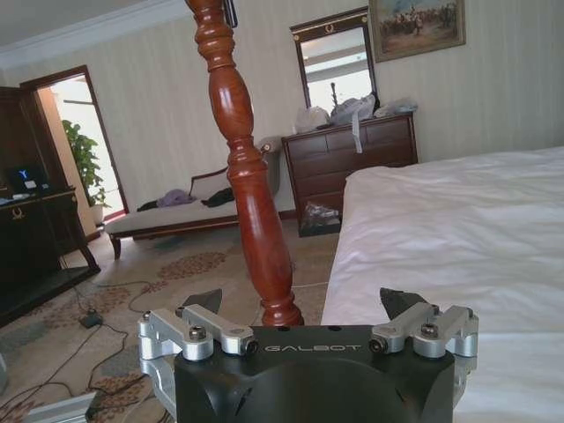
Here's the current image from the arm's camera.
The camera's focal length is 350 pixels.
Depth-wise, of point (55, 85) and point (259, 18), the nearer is point (259, 18).
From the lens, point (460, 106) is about 11 feet away.
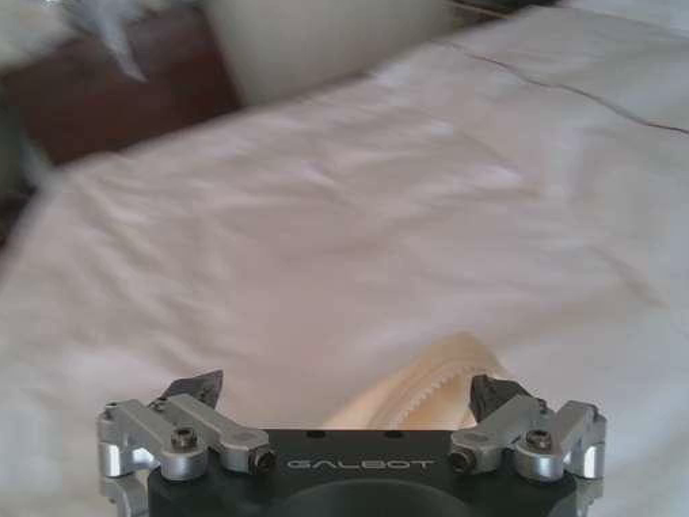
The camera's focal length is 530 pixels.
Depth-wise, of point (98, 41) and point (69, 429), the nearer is point (69, 429).
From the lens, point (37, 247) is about 4 feet away.
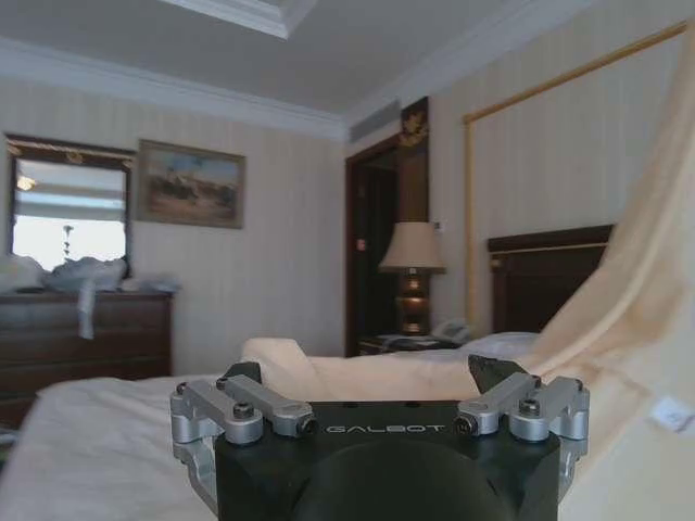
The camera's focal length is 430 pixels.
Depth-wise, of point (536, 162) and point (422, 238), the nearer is point (536, 162).
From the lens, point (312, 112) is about 13 feet away.
